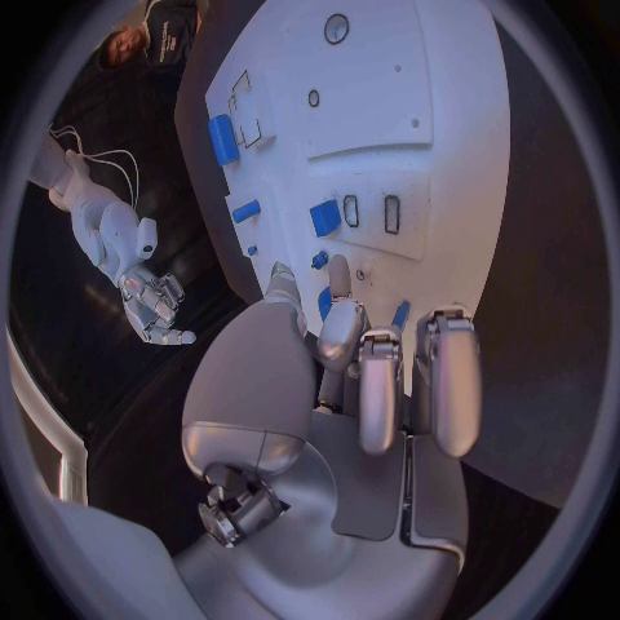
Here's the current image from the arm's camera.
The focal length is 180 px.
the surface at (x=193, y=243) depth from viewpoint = 39.5 inches.
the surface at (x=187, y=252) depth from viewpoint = 39.2 inches.
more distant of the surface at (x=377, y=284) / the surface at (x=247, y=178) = The surface at (x=247, y=178).
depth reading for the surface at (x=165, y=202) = 30.1 inches.
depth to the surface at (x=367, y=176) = 4.6 inches.
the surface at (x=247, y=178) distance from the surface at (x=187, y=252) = 42.9 inches.
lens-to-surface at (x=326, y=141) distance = 4.8 inches.
